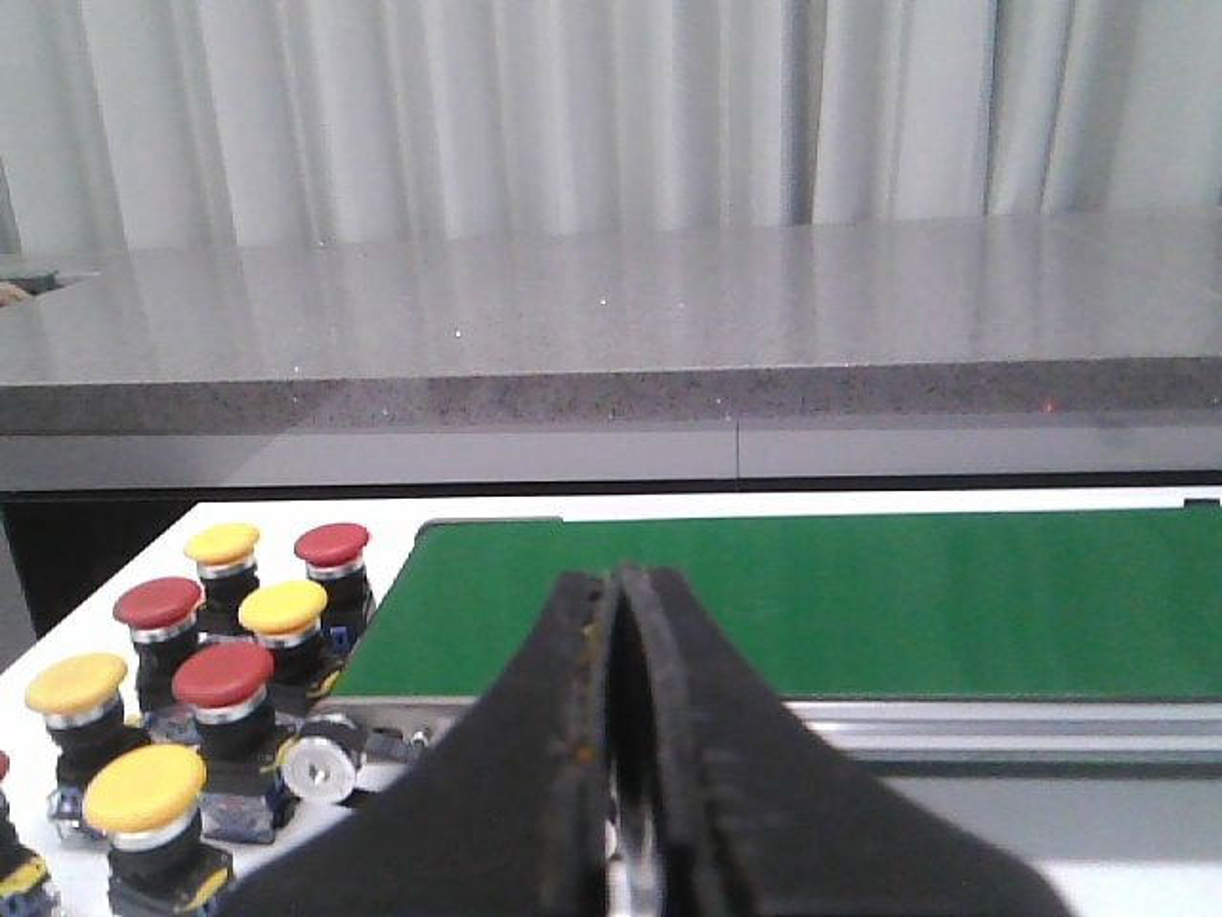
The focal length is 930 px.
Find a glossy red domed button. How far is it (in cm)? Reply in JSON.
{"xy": [226, 673], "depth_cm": 37.8}
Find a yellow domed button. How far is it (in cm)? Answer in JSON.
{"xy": [149, 784], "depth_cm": 32.0}
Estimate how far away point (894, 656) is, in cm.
37.0
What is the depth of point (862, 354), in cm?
65.1
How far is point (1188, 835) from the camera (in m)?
0.363
